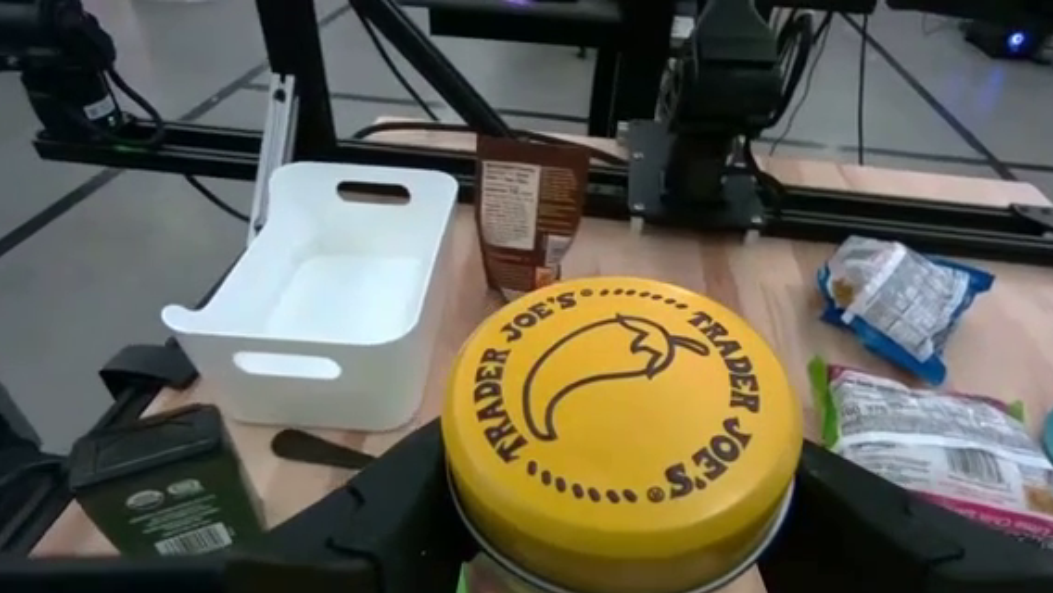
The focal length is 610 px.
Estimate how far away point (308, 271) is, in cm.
48.2
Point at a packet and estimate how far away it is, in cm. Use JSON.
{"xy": [898, 295], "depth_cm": 42.8}
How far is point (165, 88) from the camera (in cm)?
276.7
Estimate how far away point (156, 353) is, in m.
0.40
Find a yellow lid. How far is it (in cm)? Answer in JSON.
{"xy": [621, 417], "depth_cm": 7.6}
